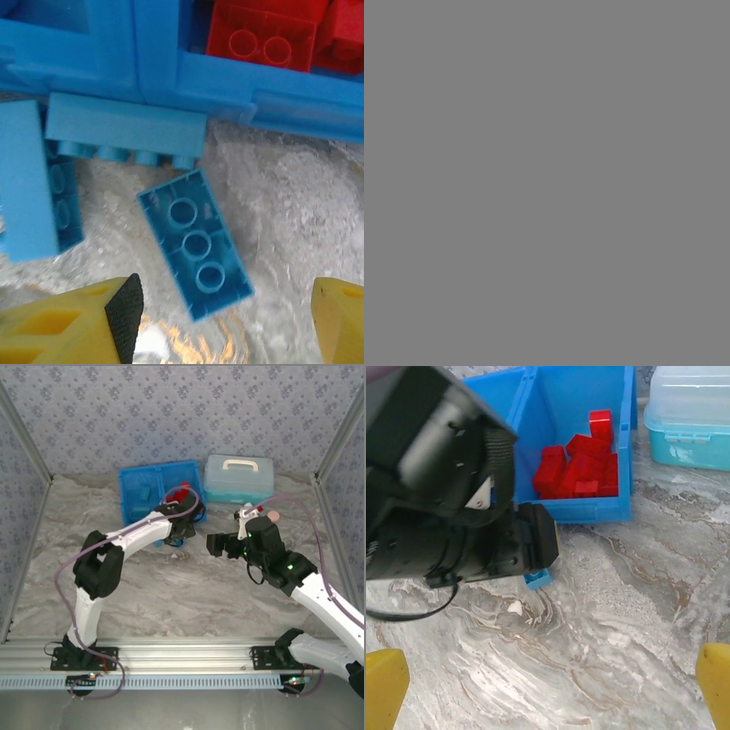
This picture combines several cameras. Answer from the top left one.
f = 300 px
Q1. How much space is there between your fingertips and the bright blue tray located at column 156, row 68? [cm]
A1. Approx. 7.5 cm

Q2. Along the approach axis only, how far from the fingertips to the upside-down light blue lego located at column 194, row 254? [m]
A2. Approx. 0.038 m

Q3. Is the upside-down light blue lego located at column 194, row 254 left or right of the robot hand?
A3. Left

